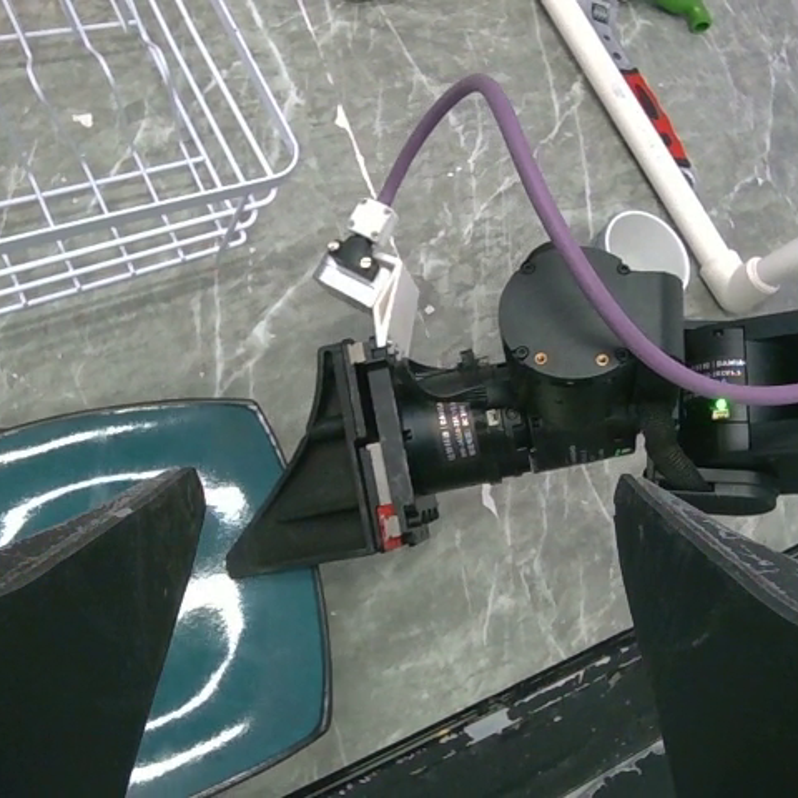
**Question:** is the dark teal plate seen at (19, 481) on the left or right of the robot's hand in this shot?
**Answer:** left

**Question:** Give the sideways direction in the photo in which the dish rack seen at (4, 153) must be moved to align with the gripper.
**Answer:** right

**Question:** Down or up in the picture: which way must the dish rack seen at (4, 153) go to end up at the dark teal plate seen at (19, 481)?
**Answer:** down

